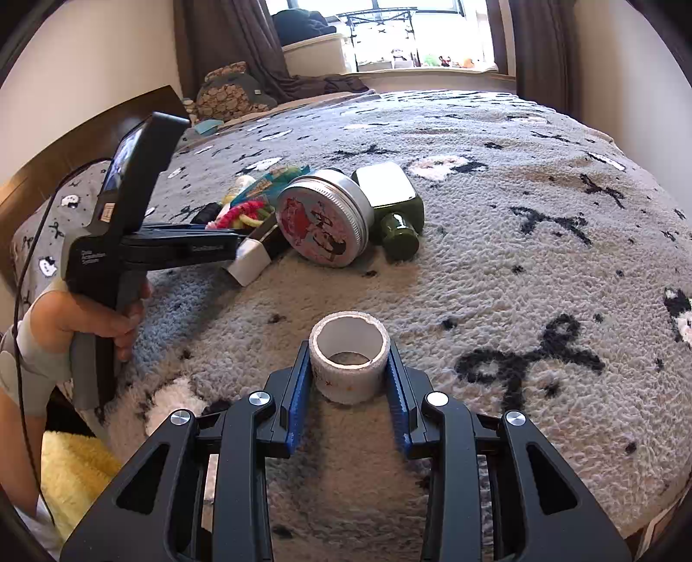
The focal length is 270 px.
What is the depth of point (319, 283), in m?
0.18
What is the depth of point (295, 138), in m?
0.52
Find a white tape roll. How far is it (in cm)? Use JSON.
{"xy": [349, 344], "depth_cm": 11.7}
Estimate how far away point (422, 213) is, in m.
0.18
